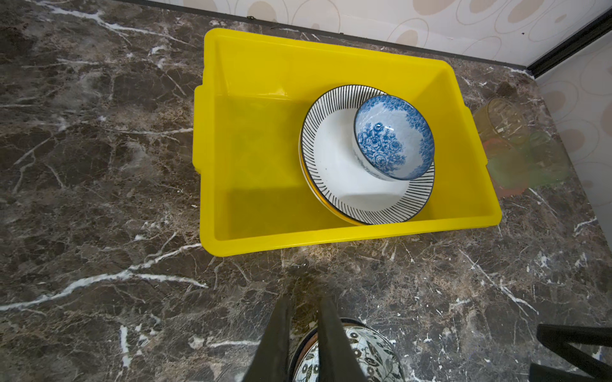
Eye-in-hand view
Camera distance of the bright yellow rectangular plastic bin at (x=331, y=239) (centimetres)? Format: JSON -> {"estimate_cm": 21.5}
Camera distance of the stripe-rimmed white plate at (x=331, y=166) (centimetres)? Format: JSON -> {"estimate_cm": 31.5}
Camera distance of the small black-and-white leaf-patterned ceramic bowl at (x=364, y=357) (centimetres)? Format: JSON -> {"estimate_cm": 23.0}
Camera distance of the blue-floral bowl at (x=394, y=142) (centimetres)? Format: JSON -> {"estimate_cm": 33.3}
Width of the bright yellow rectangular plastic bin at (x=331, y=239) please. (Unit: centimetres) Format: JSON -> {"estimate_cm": 24.2}
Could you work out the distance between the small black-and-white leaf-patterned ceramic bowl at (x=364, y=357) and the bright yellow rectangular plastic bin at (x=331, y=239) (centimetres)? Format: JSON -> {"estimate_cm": 12.9}
